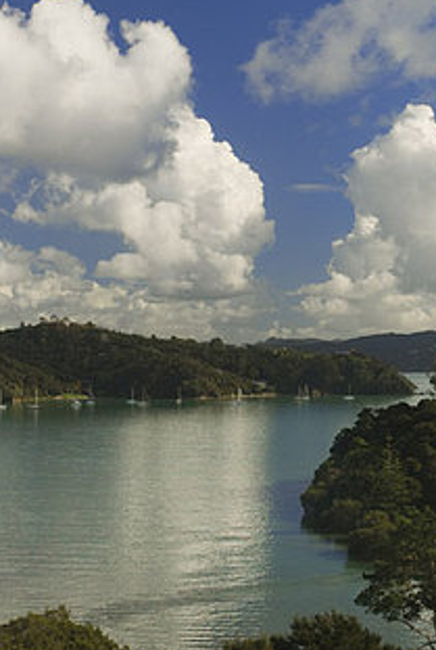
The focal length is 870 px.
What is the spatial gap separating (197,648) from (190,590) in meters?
12.8

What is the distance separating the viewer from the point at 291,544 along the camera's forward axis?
266 feet

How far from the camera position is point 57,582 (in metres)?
68.5

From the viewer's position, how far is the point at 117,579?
69.3m

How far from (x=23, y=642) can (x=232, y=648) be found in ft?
56.1

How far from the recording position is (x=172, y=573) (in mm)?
70878

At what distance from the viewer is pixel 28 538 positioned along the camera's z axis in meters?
82.8

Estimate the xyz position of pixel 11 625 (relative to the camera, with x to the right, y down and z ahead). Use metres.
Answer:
(-11.76, 17.13, 52.69)

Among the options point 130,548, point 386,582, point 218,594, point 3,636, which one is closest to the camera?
point 386,582

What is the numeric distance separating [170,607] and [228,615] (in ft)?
15.2

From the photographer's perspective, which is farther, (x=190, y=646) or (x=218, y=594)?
(x=218, y=594)

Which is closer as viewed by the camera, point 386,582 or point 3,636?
point 386,582

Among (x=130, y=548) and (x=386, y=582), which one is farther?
(x=130, y=548)

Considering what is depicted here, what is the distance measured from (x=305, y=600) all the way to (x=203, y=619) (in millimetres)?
7965

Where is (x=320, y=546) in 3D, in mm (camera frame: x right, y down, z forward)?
(9291, 19707, 79716)

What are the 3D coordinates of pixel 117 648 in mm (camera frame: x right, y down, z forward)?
(-5523, 18055, 51313)

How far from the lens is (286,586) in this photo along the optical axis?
6682 cm

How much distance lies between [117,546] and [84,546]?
2925 millimetres

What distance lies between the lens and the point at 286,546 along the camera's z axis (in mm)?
80087

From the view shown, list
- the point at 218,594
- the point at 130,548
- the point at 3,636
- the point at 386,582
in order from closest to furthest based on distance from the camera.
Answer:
the point at 386,582 → the point at 3,636 → the point at 218,594 → the point at 130,548

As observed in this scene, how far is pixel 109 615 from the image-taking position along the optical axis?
197 feet

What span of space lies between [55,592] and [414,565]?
33.8m

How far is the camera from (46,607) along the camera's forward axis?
204ft
